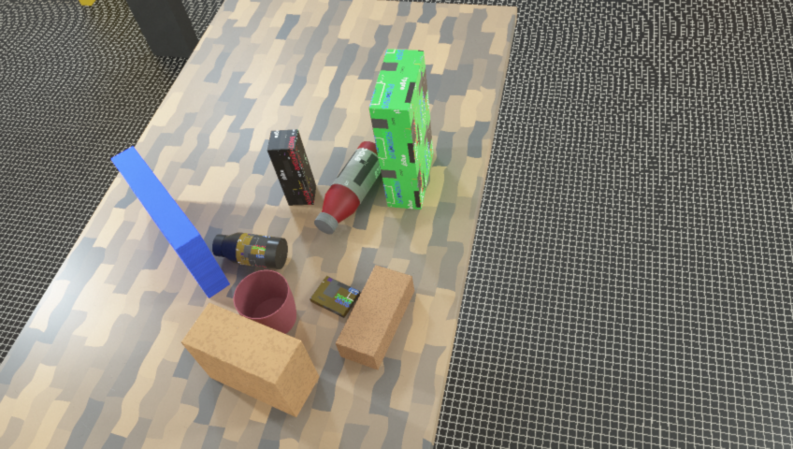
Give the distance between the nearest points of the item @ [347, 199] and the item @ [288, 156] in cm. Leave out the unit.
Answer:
2
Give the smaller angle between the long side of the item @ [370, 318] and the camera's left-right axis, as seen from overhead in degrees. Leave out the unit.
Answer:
67
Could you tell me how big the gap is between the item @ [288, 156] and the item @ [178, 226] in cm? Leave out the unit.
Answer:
13
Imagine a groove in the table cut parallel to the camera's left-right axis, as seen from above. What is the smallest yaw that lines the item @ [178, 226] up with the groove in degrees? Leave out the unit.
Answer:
52
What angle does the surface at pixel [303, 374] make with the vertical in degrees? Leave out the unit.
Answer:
0
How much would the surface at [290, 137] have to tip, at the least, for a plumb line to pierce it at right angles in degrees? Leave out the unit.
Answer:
0
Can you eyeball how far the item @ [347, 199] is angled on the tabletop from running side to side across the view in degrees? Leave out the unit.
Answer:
63
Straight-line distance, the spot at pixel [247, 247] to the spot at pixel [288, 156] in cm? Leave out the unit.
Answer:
13
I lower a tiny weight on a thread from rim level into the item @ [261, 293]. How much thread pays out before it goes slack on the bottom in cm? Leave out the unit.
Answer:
6
